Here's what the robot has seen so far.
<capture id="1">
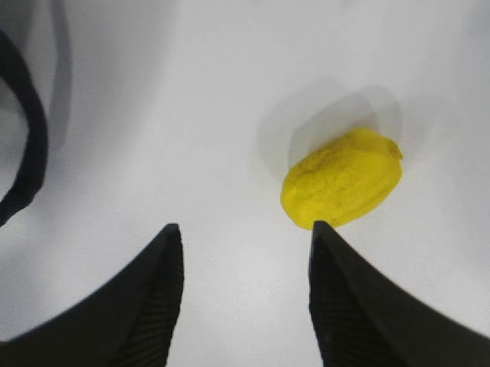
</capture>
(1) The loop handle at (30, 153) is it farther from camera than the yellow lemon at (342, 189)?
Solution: yep
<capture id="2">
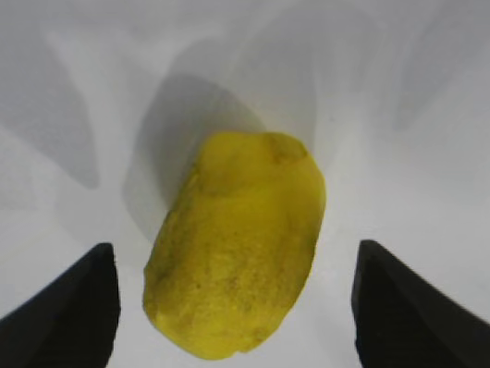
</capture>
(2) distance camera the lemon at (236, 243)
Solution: about 116 millimeters
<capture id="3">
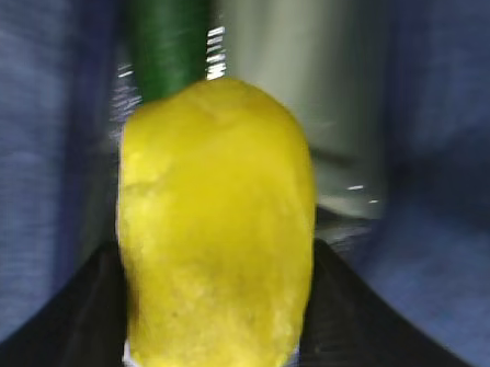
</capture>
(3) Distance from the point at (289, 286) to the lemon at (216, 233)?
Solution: about 18 millimeters
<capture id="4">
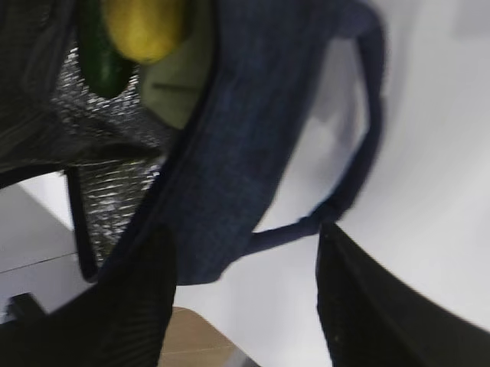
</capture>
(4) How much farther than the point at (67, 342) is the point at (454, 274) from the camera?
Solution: about 173 millimeters
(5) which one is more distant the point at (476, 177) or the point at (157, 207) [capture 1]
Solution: the point at (157, 207)
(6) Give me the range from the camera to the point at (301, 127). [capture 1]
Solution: about 241 millimeters
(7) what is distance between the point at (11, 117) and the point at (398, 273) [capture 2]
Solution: about 118 millimeters
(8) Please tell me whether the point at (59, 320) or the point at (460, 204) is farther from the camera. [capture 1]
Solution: the point at (460, 204)
